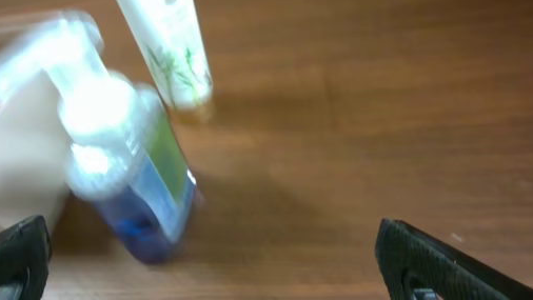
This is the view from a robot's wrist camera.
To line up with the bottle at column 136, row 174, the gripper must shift left.
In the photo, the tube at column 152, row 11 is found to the left of the gripper.
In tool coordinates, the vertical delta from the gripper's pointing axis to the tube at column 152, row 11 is 3.3 cm up.
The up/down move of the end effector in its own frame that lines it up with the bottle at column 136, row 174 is 3.9 cm down.
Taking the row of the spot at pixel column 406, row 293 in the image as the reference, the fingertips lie above it.
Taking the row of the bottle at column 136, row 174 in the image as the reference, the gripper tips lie below it.
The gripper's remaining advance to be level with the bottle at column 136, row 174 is 8.4 cm.
